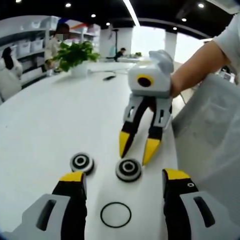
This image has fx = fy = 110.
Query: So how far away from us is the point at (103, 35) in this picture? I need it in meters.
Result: 3.489
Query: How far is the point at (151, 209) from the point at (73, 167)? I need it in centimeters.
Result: 14.2
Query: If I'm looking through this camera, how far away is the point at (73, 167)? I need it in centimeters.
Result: 15.1
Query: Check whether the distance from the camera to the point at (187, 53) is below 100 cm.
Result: No
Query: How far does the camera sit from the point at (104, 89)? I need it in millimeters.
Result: 488
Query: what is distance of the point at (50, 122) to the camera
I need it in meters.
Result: 0.276
